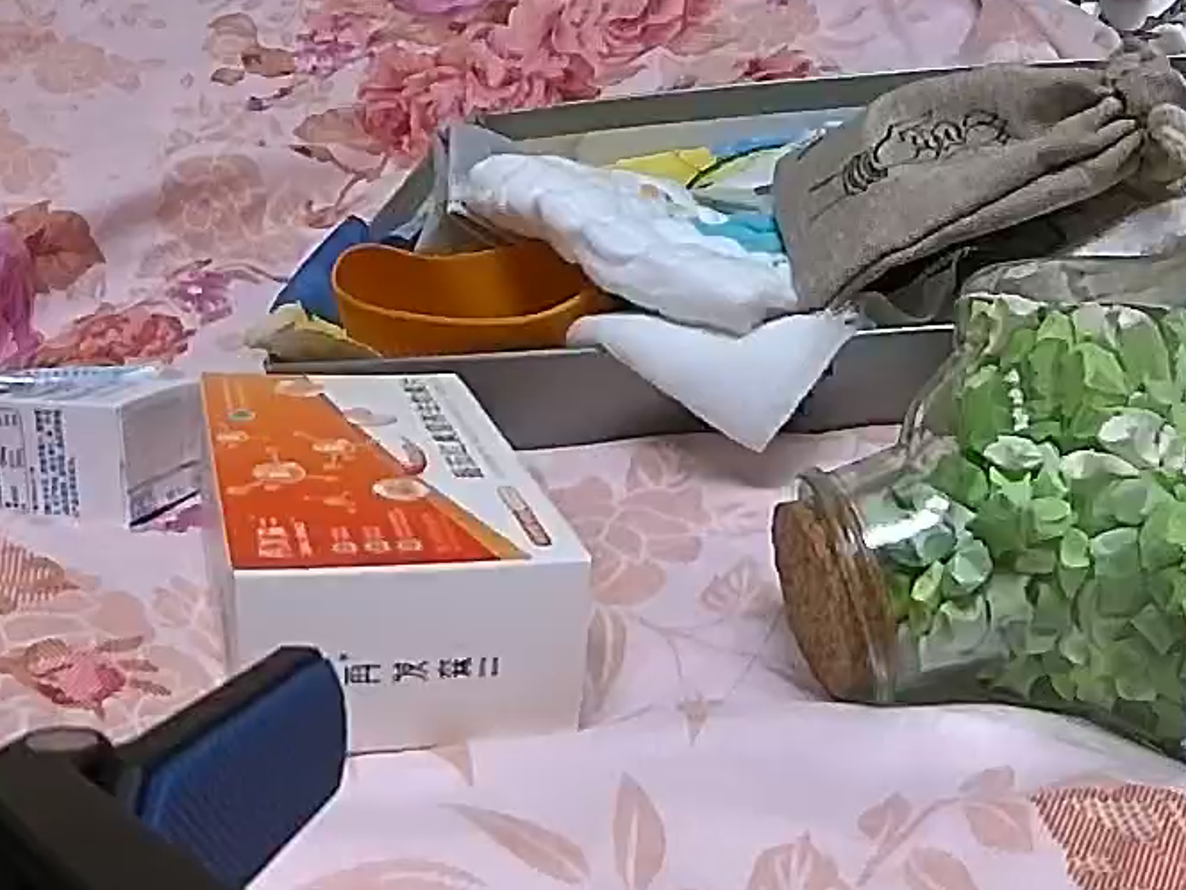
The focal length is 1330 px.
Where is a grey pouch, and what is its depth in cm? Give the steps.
Pixel: (945, 159)
Opposite edges: (781, 230), (1180, 73)
Size in pixels = sqrt((1180 - 781)^2 + (230 - 73)^2) = 429 px
Actual size ≈ 13.3 cm
Depth = focal length * actual size / size in pixels = 1330 * 13.3 / 429 = 41.2 cm
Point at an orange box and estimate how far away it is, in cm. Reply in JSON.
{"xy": [390, 538], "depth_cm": 27.0}
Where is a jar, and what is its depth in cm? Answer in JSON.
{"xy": [1154, 467], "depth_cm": 27.9}
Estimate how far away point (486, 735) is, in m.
0.272
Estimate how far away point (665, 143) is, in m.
0.625
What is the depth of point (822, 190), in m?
0.406
